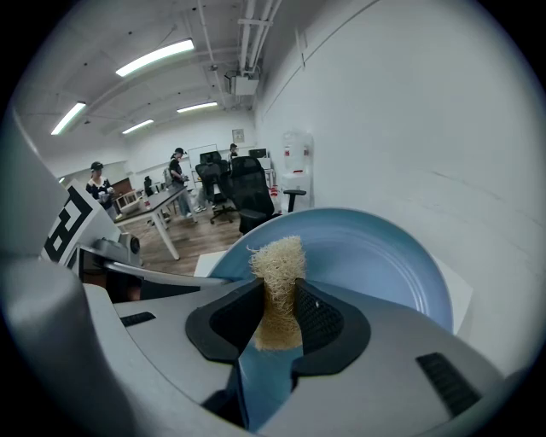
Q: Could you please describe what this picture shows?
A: A gripper with black fingertips holds a tan, fibrous sponge in front of a blue plate, with people, office chairs and a table in a white-walled room behind.
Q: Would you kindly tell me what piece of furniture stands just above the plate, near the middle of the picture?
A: It is a black office chair with an armrest.
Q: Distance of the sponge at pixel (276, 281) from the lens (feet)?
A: 0.3 ft
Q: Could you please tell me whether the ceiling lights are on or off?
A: The ceiling lights are on.
